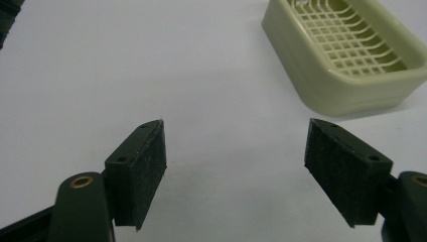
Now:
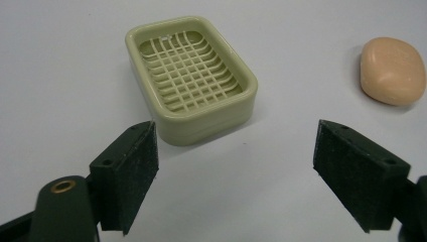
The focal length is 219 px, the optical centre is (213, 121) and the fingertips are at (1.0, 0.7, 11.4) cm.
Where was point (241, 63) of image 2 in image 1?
[410, 36]
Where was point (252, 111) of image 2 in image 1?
[409, 95]
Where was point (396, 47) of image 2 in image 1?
out of view
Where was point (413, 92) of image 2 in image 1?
out of view
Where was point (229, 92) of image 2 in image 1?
[383, 68]
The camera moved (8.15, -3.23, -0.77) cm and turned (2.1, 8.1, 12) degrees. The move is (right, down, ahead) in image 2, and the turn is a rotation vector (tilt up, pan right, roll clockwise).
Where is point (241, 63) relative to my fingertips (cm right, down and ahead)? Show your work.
Same point in image 1: (410, 36)
Lens distortion: small
Corrected for the turn = (410, 36) rotated by (-2.1, -8.1, -12) degrees = (340, 21)
Shift in x = 340 - 241 = 99 px
Pixels from centre = 340 - 213 = 127 px
Depth = (focal length · move right - pixels from centre · move ahead) / shift = (219 · 8.15 - 127 · (-0.77)) / 99 = (1784.85 - (-97.79)) / 99 = 1882.64 / 99 = 19.0 cm
Right of the camera = (x - centre x) · depth / focal length = (241 - 213) · 19.0 / 219 = 2.4 cm
Down from the camera = (y - centre y) · depth / focal length = (63 - 121) · 19.0 / 219 = -5.0 cm
From the fingertips = (right, down, depth) - fingertips = (2.4, -5.0, 19.0) - (1.0, 0.7, 11.4) = (1.4, -5.7, 7.6) cm
Between the fingers? no
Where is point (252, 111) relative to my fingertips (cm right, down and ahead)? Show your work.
Same point in image 1: (409, 95)
Lens distortion: small
Corrected for the turn = (409, 95) rotated by (-2.1, -8.1, -12) degrees = (351, 72)
Shift in x = 351 - 252 = 99 px
Pixels from centre = 351 - 213 = 138 px
Depth = (focal length · move right - pixels from centre · move ahead) / shift = (219 · 8.15 - 138 · (-0.77)) / 99 = (1784.85 - (-106.26)) / 99 = 1891.11 / 99 = 19.1 cm
Right of the camera = (x - centre x) · depth / focal length = (252 - 213) · 19.1 / 219 = 3.4 cm
Down from the camera = (y - centre y) · depth / focal length = (111 - 121) · 19.1 / 219 = -0.9 cm
From the fingertips = (right, down, depth) - fingertips = (3.4, -0.9, 19.1) - (1.0, 0.7, 11.4) = (2.4, -1.6, 7.7) cm
Between the fingers? no
